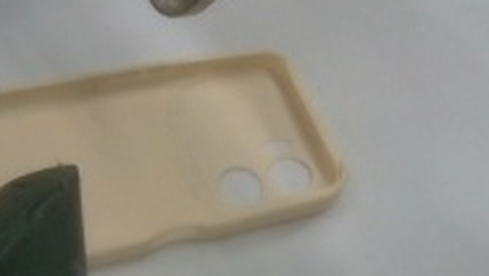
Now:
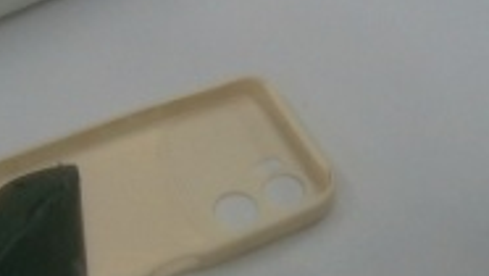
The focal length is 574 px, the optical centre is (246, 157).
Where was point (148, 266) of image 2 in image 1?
[146, 230]
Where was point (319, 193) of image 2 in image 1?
[328, 185]
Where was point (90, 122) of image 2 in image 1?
[100, 68]
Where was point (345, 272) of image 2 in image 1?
[342, 267]
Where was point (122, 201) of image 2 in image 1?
[125, 157]
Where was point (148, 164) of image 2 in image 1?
[156, 123]
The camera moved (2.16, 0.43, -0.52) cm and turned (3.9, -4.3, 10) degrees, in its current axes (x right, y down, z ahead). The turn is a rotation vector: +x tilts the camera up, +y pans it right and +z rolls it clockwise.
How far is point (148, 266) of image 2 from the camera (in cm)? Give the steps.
Match in image 1: (146, 230)
Lens distortion: small
Without the rotation = (146, 230) rotated by (-3.9, 4.3, -10) degrees = (206, 282)
Parallax in x = 206 - 148 = 58 px
Pixels from centre = 206 - 246 = -40 px
Depth = (focal length * move right - pixels from centre * move ahead) / parallax = (574 * 2.16 - (-40) * (-0.52)) / 58 = (1239.84 - 20.8) / 58 = 1219.04 / 58 = 21.0 cm
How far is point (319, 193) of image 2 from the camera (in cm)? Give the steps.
Match in image 1: (328, 185)
Lens distortion: small
Without the rotation = (328, 185) rotated by (-3.9, 4.3, -10) degrees = (380, 206)
Parallax in x = 380 - 319 = 61 px
Pixels from centre = 380 - 246 = 134 px
Depth = (focal length * move right - pixels from centre * move ahead) / parallax = (574 * 2.16 - 134 * (-0.52)) / 61 = (1239.84 - (-69.68)) / 61 = 1309.52 / 61 = 21.5 cm
